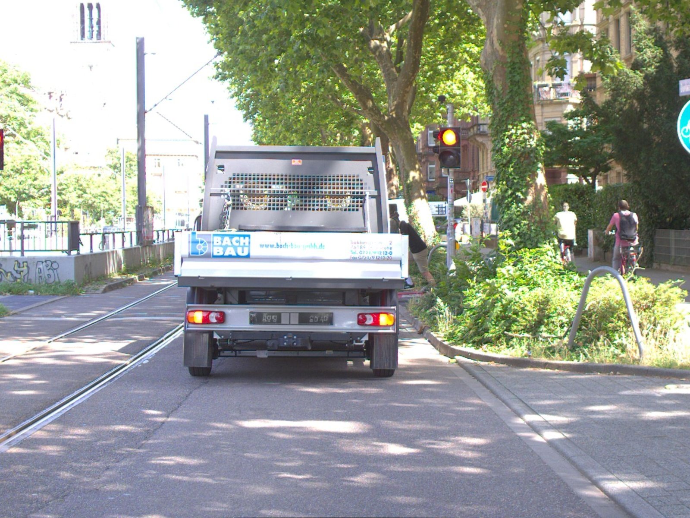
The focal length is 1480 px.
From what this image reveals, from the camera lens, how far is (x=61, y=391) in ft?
43.3

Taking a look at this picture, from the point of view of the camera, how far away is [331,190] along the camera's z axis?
50.7ft

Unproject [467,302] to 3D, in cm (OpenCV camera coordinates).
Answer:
(169, 59, 2031)

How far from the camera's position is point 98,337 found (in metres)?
19.3

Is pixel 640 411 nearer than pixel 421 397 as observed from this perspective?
Yes

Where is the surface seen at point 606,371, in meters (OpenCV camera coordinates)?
(2.46, 1.05, 13.94)

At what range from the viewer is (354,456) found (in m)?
9.80

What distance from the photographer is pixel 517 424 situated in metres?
11.2

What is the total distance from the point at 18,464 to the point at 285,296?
4.70m

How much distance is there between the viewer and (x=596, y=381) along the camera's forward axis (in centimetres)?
1365

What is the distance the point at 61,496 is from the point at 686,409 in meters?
5.43

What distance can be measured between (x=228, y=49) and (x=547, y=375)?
1603 inches

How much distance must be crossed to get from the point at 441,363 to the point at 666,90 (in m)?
21.4

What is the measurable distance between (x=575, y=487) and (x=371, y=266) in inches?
183

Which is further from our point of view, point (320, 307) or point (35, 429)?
point (320, 307)

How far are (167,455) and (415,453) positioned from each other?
1658 millimetres

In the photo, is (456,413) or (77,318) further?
(77,318)

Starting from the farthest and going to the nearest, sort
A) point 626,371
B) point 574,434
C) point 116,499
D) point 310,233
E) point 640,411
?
point 310,233 → point 626,371 → point 640,411 → point 574,434 → point 116,499

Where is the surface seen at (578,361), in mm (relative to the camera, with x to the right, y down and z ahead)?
(2305, 1003, 14644)

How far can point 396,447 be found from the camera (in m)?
10.2

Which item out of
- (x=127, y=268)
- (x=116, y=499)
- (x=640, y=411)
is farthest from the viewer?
(x=127, y=268)

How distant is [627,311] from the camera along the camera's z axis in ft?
48.9

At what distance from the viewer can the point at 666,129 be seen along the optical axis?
118 ft
